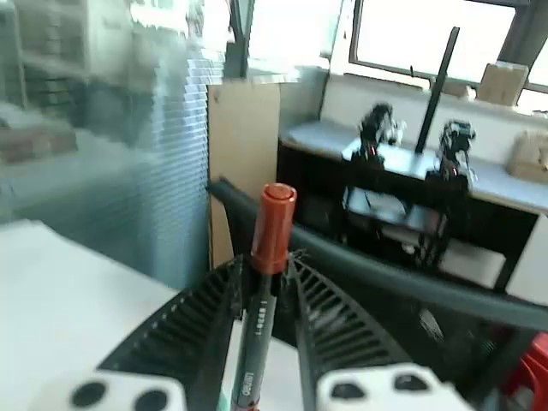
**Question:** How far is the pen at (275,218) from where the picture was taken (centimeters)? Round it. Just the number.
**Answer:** 12

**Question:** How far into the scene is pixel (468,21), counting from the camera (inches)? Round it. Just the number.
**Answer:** 67

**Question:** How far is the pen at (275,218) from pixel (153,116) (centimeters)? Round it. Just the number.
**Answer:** 96

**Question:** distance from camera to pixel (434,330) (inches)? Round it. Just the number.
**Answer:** 20

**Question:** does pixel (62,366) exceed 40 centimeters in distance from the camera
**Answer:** yes

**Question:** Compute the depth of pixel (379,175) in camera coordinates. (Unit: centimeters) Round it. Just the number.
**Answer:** 128

